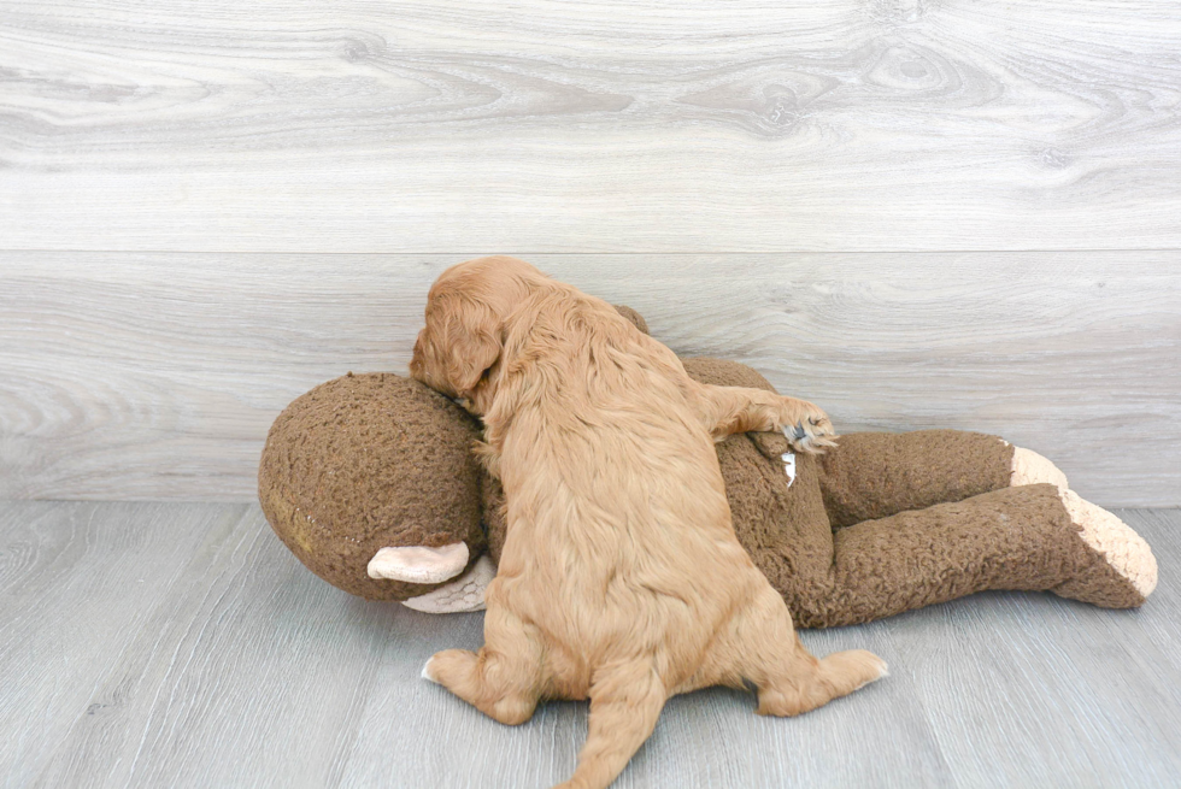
What's the z-distance of the stuffed teddy bear from the camera? A rough figure will do. -> Roughly 29 in.
Would the point at (883, 474) be more than 20 in from the camera in this shot? -> Yes.
How far apart are the point at (883, 474) and the point at (829, 595) in real space, point to point? A rough figure will do. -> Roughly 5 in.
how far between the point at (963, 98) and the stuffed teddy bear at (789, 506)
A rough figure will do. -> Roughly 12 in.
Can you tell if the point at (936, 240) is more than 22 in away from the camera? -> Yes.
